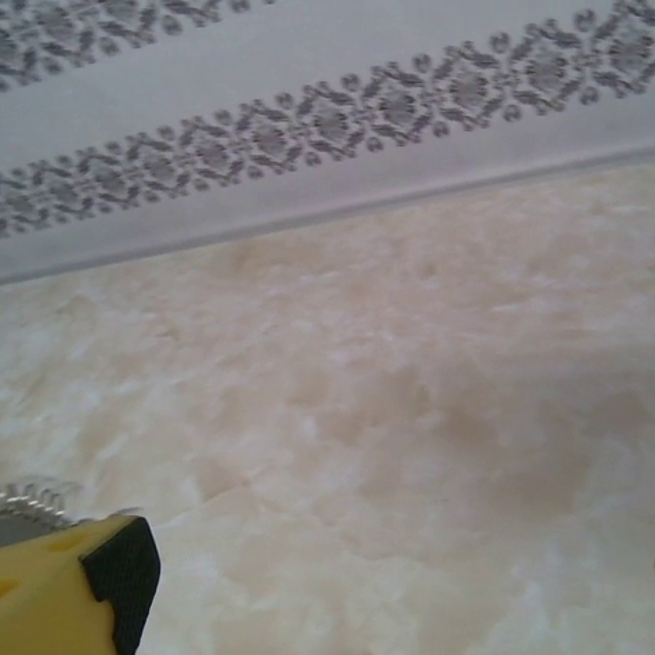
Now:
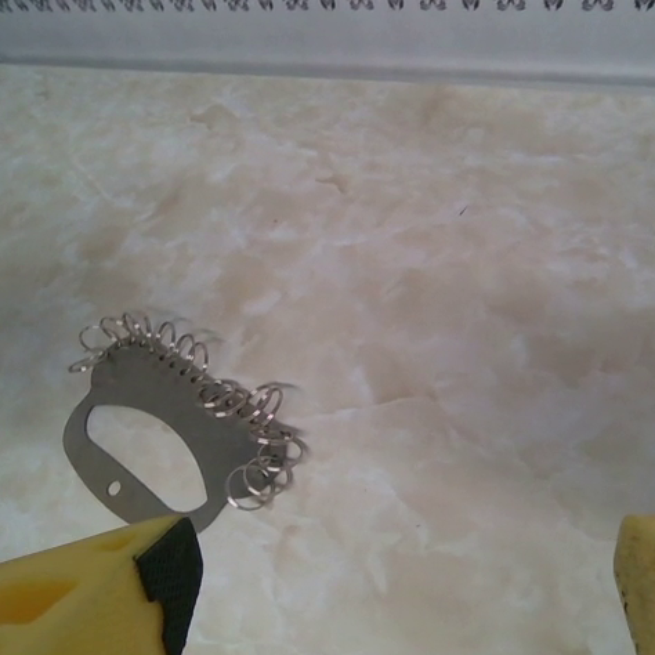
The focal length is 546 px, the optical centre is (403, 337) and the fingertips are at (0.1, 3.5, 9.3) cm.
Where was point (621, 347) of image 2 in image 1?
[384, 404]
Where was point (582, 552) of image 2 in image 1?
[361, 573]
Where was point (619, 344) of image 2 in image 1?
[383, 402]
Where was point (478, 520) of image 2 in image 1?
[283, 573]
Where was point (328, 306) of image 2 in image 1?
[165, 434]
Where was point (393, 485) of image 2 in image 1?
[216, 566]
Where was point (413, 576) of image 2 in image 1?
[234, 638]
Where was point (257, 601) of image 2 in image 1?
out of view
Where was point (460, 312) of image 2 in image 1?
[266, 411]
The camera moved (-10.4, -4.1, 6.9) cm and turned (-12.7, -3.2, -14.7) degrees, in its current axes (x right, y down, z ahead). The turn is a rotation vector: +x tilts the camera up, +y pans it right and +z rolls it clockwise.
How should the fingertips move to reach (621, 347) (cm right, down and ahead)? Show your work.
Match in image 1: (384, 404)
Lens distortion: small
Without the rotation = (384, 404) rotated by (12.7, 3.2, 14.7) degrees = (413, 281)
Parallax in x = 413 − 621 = -208 px
Pixels from centre = 413 − 403 = 10 px
Depth = (focal length × move right − pixels from centre × move ahead) ÷ parallax = (546 × (-10.4) − 10 × 6.9) ÷ (-208) = (-5678.4 − 69) ÷ (-208) = -5747.4 ÷ (-208) = 27.6 cm
Right of the camera = (x − centre x) × depth ÷ focal length = (621 − 403) × 27.6 ÷ 546 = 11.0 cm
Down from the camera = (y − centre y) × depth ÷ focal length = (347 − 337) × 27.6 ÷ 546 = 0.5 cm
Offset = (right, down, depth) − fingertips = (11.0, 0.5, 27.6) − (0.1, 3.5, 9.3) = (10.9, -3.0, 18.3) cm
Would closing now pinch that exact spot? no
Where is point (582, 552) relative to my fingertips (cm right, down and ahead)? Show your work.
Match in image 1: (361, 573)
Lens distortion: small
Without the rotation = (361, 573) rotated by (12.7, 3.2, 14.7) degrees = (353, 427)
Parallax in x = 353 − 582 = -229 px
Pixels from centre = 353 − 403 = -50 px
Depth = (focal length × move right − pixels from centre × move ahead) ÷ parallax = (546 × (-10.4) − (-50) × 6.9) ÷ (-229) = (-5678.4 − (-345)) ÷ (-229) = -5333.4 ÷ (-229) = 23.3 cm
Right of the camera = (x − centre x) × depth ÷ focal length = (582 − 403) × 23.3 ÷ 546 = 7.6 cm
Down from the camera = (y − centre y) × depth ÷ focal length = (552 − 337) × 23.3 ÷ 546 = 9.2 cm
Offset = (right, down, depth) − fingertips = (7.6, 9.2, 23.3) − (0.1, 3.5, 9.3) = (7.5, 5.7, 14.0) cm
Would closing now pinch that exact spot? no
